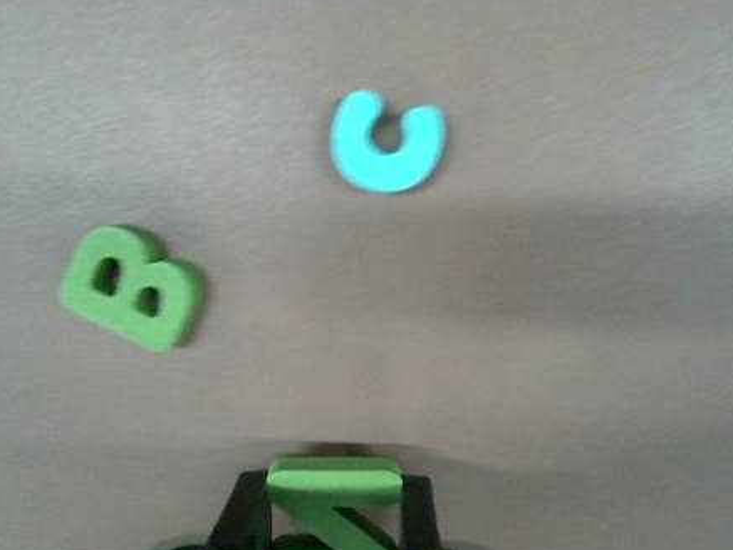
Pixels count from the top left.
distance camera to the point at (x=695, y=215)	15.5 cm
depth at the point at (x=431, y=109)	14.8 cm
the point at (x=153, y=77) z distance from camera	15.9 cm
